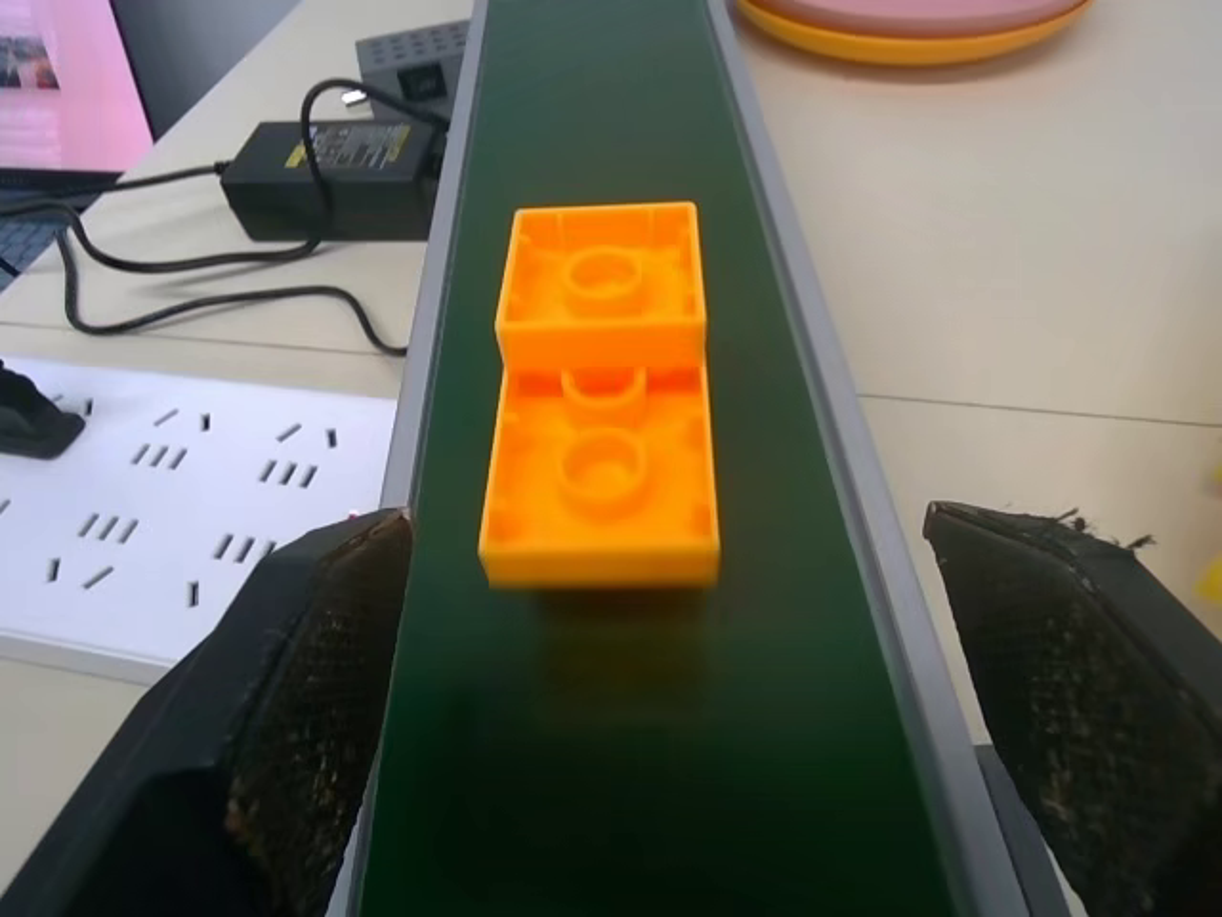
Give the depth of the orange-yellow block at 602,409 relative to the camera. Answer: 12.0 cm
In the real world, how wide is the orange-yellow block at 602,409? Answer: 3.4 cm
